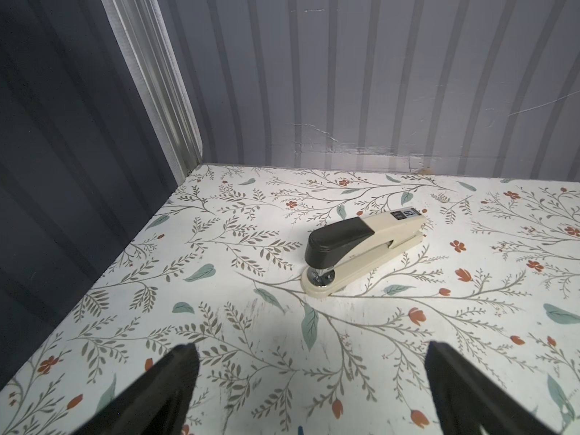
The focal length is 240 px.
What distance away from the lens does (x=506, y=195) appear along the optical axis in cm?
32.6

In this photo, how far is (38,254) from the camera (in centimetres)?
27.7

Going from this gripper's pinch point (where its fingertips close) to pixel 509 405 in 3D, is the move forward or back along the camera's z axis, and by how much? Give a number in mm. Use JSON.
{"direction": "back", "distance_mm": 37}

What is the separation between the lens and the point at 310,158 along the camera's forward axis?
45.6cm

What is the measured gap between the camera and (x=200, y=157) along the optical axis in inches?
19.85

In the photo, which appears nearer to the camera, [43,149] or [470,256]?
[470,256]

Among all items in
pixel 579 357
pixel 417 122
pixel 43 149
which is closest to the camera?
pixel 579 357

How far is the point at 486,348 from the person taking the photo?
19.1 cm

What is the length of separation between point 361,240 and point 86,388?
0.828 feet

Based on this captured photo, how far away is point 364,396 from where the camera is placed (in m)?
0.178

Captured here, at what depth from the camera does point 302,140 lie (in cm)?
44.6

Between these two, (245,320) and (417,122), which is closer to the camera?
(245,320)

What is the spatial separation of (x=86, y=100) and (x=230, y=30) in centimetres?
21.4

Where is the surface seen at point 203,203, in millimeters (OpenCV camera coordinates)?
(-125, -20, 369)

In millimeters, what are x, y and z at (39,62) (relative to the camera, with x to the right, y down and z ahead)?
(-257, -150, 272)

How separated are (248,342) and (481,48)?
457 millimetres

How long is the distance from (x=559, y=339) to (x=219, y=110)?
52.0cm

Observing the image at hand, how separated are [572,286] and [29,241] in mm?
548

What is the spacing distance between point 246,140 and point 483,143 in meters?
0.411

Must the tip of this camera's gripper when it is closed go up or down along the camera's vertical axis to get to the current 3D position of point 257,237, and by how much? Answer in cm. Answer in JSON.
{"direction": "up", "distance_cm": 2.7}

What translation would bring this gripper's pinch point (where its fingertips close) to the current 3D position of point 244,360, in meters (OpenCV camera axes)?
(-0.045, 0.061, 0.111)

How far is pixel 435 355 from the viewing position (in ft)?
0.277

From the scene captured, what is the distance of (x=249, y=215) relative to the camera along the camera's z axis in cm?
34.0

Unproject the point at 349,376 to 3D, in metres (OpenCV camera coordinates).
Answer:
(0.048, 0.117, 0.188)

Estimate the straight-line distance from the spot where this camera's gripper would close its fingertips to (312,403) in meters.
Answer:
0.115

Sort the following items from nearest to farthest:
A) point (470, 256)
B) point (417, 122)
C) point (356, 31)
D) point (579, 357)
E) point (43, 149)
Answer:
point (579, 357)
point (470, 256)
point (43, 149)
point (356, 31)
point (417, 122)
